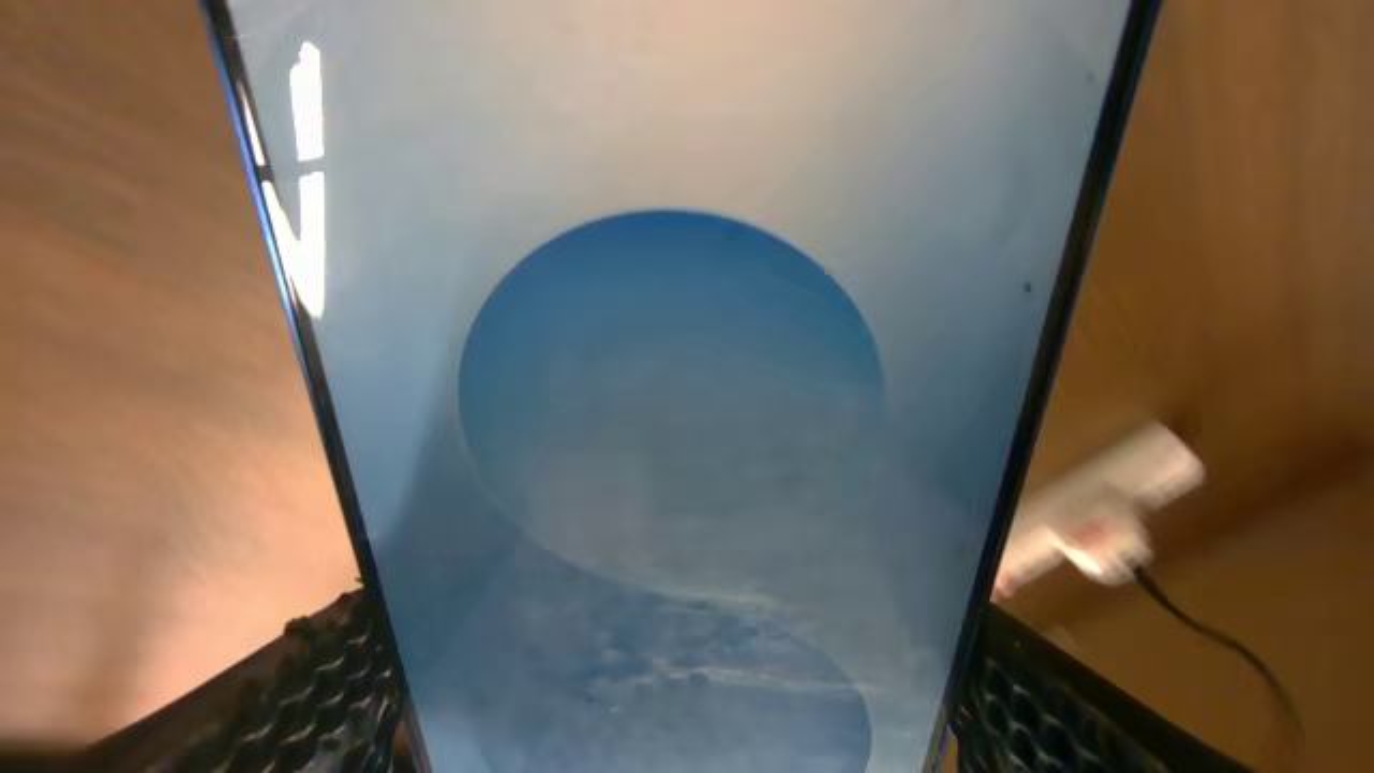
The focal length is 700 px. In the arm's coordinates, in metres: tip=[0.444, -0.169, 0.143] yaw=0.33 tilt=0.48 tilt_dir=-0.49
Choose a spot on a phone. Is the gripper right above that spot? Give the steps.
Phone: at (679, 235)
Going straight down, the gripper lands at: (681, 634)
Offset right in the image ≈ 0.005 m
Offset up in the image ≈ 0.054 m
Image right, in the arm's axes = (cos(yaw), sin(yaw)) = (cos(0.33), sin(0.33)) = (0.946, 0.324)
Image up, in the arm's axes = (-sin(yaw), cos(yaw)) = (-0.324, 0.946)
Move = offset right × image right + offset up × image up = 0.005 × (0.946, 0.324) + 0.054 × (-0.324, 0.946) = (-0.013, 0.053) m
Target = tip + move = (0.444, -0.169) + (-0.013, 0.053) = (0.431, -0.116) m
Length of the move = √((-0.013)² + 0.053²) = 0.055 m
Lined up (within 0.02 m)? 0.055 ≥ 0.02, so no
